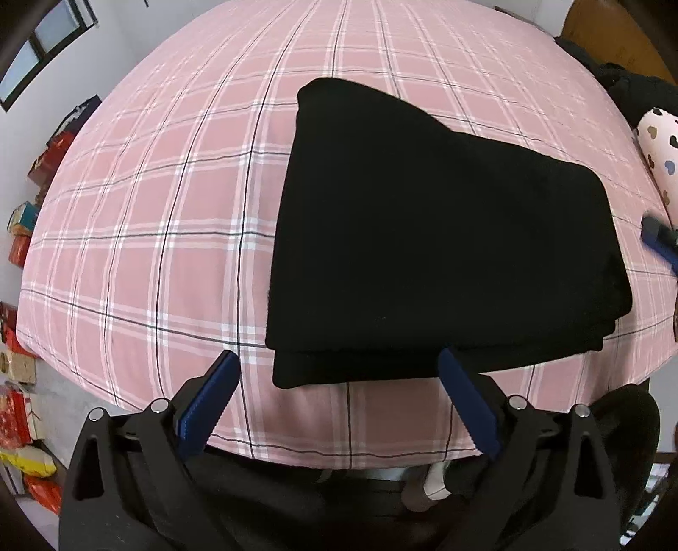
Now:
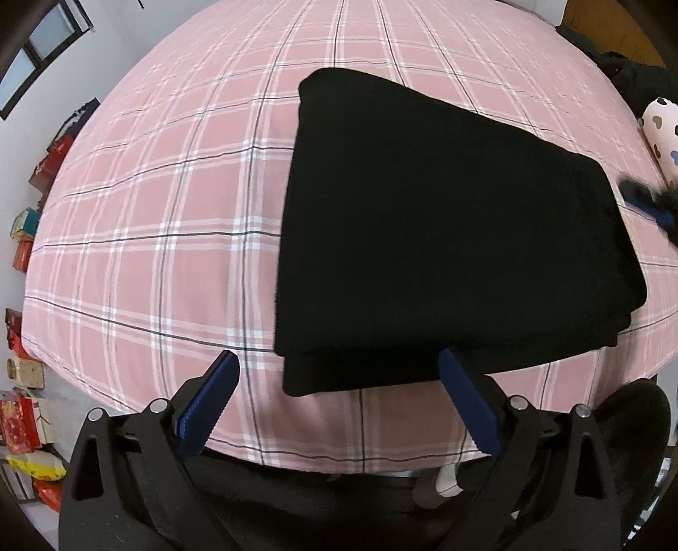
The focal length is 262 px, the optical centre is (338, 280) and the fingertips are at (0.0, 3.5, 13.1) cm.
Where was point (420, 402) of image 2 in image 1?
[406, 399]
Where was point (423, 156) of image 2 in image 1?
[413, 164]
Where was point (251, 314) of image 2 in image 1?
[245, 311]
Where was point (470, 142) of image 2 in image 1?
[459, 151]
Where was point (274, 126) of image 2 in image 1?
[272, 131]
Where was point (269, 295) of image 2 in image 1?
[263, 292]
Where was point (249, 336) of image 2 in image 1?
[242, 332]
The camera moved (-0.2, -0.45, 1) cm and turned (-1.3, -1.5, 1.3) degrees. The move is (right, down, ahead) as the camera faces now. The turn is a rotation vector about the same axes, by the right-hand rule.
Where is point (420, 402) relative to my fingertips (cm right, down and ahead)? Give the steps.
Match in image 1: (406, 399)
Lens distortion: too large to triangulate
Estimated depth ≈ 16.9 cm
Right of the camera ≈ 5.9 cm
Down from the camera ≈ 8.9 cm
Offset = (right, down, depth) − fingertips = (5.9, 8.9, 16.9) − (0.0, 3.5, 13.1) = (5.9, 5.4, 3.8) cm
Between the fingers? no
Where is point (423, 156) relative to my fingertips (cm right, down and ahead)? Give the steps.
Match in image 1: (413, 164)
Lens distortion: too large to triangulate
Estimated depth ≈ 19.7 cm
Right of the camera ≈ 7.2 cm
Down from the camera ≈ -10.6 cm
Offset = (right, down, depth) − fingertips = (7.2, -10.6, 19.7) − (0.0, 3.5, 13.1) = (7.2, -14.1, 6.6) cm
Between the fingers? no
